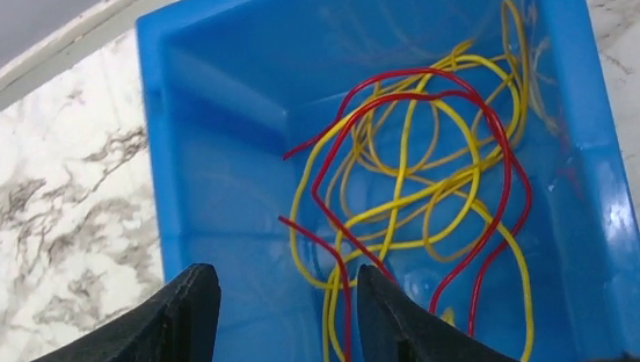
From where this photo was taken, how far away is the surface at <530, 127>?
1) 15.9 centimeters
2) 35.7 centimeters
3) 23.8 centimeters
4) 10.6 centimeters
-> 3
So how far away from us is the surface at <460, 179> in this picture?
1) 24.7 centimeters
2) 17.4 centimeters
-> 1
Say the depth of the blue bin at <610, 233>.
1) 24.9 centimeters
2) 13.4 centimeters
3) 7.3 centimeters
-> 2
Which lies at the greater depth: the surface at <618, 188> or the surface at <388, 237>?
1) the surface at <388, 237>
2) the surface at <618, 188>
-> 1
Is the surface at <285, 218> at less than 10 centimeters from the camera?
1) Yes
2) No
-> 2
How far back from the lens is the surface at <543, 231>?
1) 16.9 centimeters
2) 12.1 centimeters
3) 33.2 centimeters
4) 23.7 centimeters
-> 4
